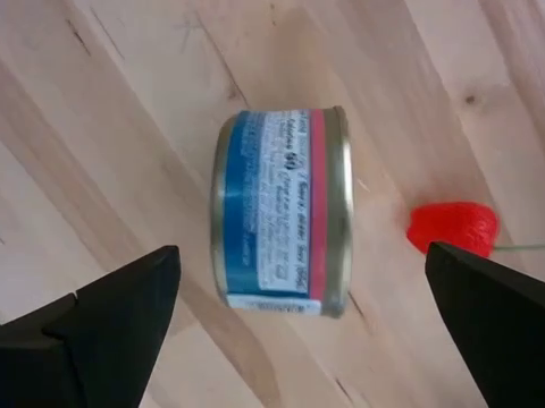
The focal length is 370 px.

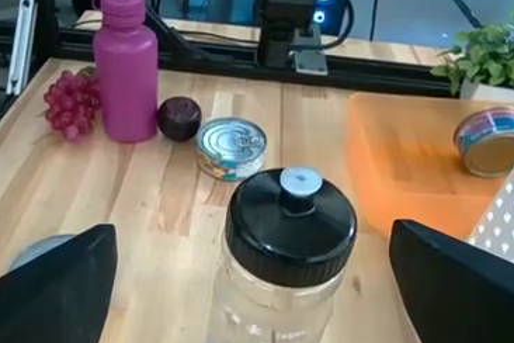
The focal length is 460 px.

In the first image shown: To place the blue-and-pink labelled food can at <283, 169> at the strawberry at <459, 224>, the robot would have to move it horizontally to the right in the image.
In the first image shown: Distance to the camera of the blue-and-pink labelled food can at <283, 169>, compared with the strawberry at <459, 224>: closer.
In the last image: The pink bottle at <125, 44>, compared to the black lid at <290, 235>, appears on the left side in the image.
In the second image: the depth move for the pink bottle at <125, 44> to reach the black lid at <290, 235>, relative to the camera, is closer
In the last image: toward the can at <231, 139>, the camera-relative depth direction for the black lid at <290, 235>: farther
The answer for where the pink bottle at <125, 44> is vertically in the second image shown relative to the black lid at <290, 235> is up.
